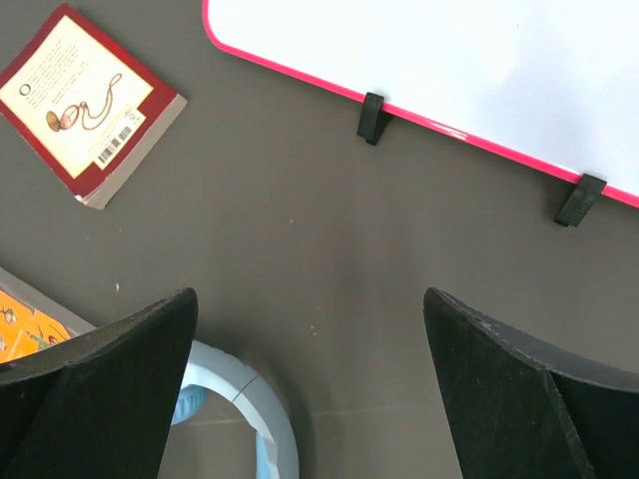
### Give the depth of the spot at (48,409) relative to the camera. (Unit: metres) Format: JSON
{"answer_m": 0.066}

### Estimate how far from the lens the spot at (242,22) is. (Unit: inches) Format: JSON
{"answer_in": 12.2}

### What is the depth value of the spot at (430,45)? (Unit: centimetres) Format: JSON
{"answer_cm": 24.6}

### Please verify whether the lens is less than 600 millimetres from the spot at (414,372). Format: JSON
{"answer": true}

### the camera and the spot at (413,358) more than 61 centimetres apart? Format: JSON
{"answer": false}

